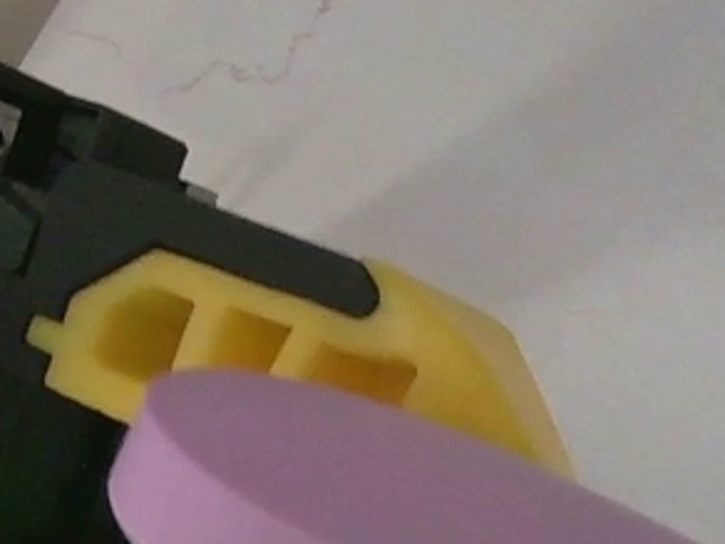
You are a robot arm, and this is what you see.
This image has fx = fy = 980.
Operator: How far would I have to move to get from the surface at <239, 460> to the surface at <609, 264> in a straight line in metres?
Robot: 0.324 metres
Operator: Which is at a greater distance from the camera, the surface at <170, 65> or the surface at <239, 460>?
Robot: the surface at <170, 65>
Operator: Along the viewing direction, how far away is the surface at <229, 140> in metres?
Robot: 0.503 metres
